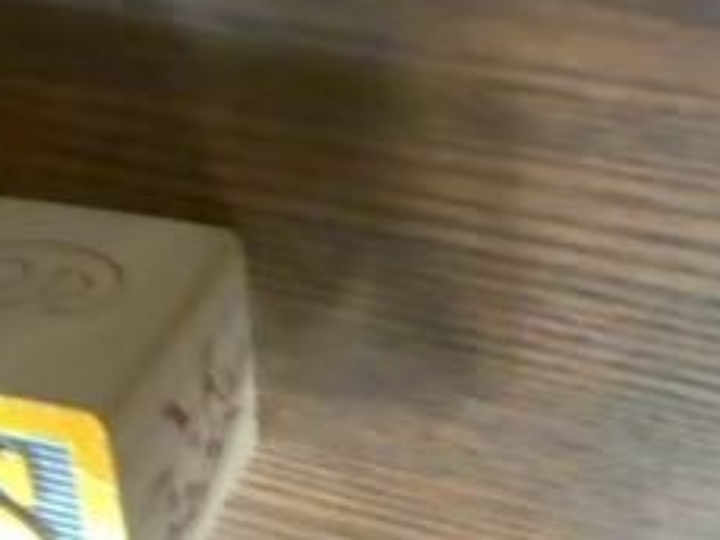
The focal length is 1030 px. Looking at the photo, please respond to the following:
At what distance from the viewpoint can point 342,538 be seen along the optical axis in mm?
127

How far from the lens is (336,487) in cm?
12.3

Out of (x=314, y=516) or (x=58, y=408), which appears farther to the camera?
(x=314, y=516)

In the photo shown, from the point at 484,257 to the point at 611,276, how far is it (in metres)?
0.012

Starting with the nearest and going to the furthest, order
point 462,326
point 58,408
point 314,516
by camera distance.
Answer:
point 58,408 < point 462,326 < point 314,516

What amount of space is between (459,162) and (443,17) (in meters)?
0.014

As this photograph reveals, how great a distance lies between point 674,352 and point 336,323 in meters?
0.035

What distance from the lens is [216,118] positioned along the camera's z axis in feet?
0.330

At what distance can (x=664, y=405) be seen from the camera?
0.104m

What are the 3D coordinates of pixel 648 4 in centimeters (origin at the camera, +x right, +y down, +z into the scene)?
(2.4, -2.2, 8.4)

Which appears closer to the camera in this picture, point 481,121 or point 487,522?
point 481,121

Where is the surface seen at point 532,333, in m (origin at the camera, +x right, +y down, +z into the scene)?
(0.017, 0.006, 0.104)

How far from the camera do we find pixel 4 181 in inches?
4.42

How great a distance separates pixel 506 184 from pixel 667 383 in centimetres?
2.7

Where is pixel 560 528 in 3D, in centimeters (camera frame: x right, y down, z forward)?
(2.3, 2.9, 11.7)

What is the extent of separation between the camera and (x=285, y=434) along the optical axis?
121 mm

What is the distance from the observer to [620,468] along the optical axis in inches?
4.31

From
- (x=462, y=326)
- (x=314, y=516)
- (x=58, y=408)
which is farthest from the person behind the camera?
(x=314, y=516)

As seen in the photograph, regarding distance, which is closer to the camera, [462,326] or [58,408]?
[58,408]

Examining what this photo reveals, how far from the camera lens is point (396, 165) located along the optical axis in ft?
0.321

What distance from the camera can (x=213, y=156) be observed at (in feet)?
0.338

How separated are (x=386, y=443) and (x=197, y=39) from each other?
0.050m

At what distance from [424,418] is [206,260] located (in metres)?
0.030
